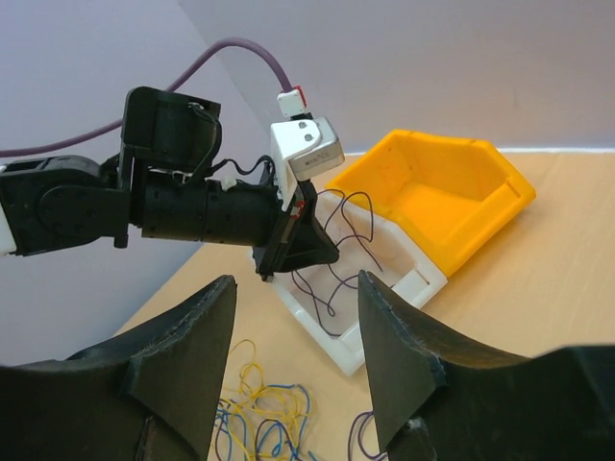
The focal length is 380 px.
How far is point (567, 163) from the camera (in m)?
0.391
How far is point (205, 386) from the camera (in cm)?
10.3
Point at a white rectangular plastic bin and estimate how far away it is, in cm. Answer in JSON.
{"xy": [408, 271], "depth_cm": 34.0}
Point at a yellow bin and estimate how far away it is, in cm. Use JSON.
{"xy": [452, 191], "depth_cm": 44.2}
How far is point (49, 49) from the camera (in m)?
0.575
